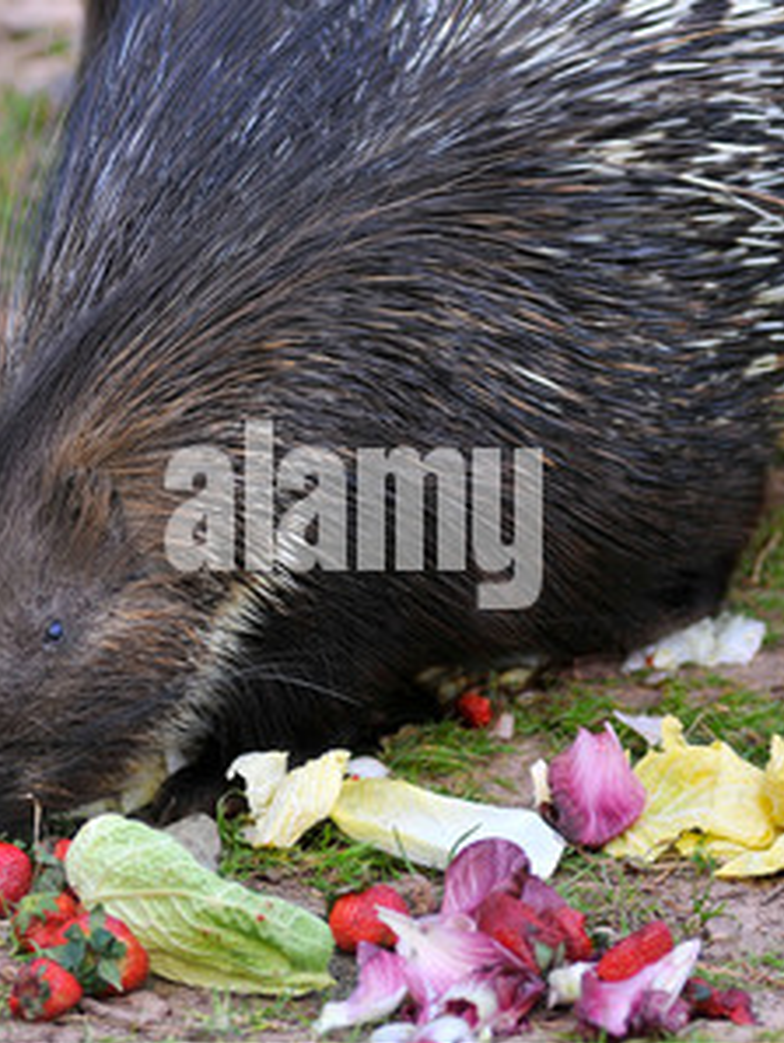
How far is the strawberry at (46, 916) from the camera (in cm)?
263.5
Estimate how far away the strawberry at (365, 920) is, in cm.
266.2
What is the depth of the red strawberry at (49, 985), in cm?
247.4
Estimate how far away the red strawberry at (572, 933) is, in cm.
253.9
